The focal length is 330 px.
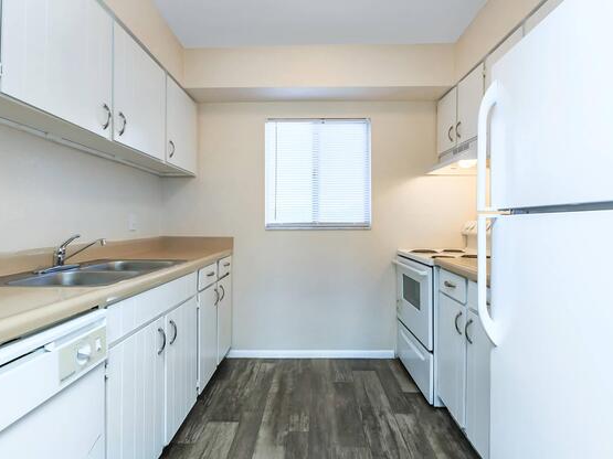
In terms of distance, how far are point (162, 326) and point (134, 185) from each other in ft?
4.27

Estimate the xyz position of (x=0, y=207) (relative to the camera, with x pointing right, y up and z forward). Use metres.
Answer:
(-1.23, 0.09, 1.28)

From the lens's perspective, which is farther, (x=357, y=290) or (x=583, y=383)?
(x=357, y=290)

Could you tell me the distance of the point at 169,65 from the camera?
2233mm

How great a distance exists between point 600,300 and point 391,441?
58.5 inches

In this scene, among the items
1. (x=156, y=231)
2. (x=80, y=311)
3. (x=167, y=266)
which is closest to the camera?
(x=80, y=311)

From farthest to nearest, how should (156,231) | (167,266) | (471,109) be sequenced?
(156,231), (471,109), (167,266)

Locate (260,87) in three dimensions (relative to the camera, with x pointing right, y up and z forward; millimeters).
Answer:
(-366, 1111, 2542)

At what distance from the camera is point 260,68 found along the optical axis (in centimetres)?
253

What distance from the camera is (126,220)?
223cm

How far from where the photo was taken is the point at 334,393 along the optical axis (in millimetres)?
2224

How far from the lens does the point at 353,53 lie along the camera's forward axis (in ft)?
8.31

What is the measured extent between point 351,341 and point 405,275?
78 centimetres

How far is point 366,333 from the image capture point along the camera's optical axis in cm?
283

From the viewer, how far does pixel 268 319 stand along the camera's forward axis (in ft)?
9.28

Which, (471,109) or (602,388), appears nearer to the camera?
(602,388)

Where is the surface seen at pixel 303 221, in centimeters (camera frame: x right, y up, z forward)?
(-3, 7, 287)

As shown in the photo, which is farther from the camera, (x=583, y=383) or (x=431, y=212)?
(x=431, y=212)

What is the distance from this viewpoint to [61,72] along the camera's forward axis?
3.94ft

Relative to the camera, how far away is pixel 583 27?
0.68m

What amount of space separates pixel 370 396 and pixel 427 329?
0.60 m

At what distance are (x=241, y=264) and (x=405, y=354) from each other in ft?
5.01

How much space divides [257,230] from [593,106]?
95.0 inches
